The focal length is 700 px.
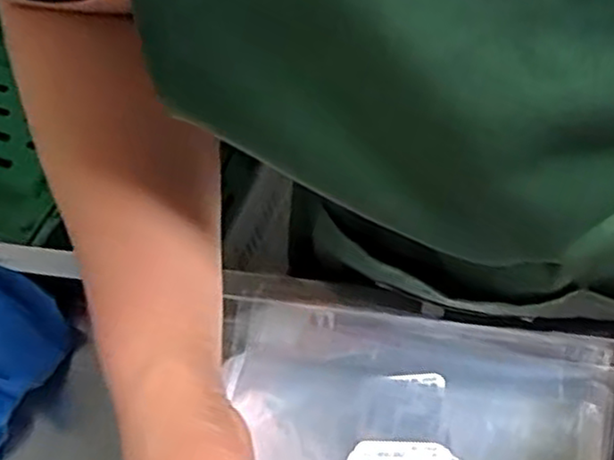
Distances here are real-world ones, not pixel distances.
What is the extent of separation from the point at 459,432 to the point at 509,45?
30.3 cm

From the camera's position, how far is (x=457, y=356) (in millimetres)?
474

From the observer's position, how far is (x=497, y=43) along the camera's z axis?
0.675 feet

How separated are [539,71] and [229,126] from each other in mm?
106

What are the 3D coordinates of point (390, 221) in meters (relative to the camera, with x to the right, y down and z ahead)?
(0.032, -0.003, 0.259)

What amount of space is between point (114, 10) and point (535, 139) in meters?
0.219

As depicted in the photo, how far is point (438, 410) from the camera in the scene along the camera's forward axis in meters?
0.453

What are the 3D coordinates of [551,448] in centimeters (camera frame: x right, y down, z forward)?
(16.0, 14.3, 42.3)

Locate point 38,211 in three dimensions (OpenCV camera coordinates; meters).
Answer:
(-0.200, -0.008, 0.612)

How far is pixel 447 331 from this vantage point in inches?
19.04

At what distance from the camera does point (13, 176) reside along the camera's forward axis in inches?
25.36

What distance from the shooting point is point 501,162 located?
0.224 meters

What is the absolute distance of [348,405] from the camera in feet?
1.526

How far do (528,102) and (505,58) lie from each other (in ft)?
0.049

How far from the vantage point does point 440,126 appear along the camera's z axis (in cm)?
22.2

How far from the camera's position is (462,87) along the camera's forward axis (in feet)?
0.698

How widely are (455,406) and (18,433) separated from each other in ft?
0.966
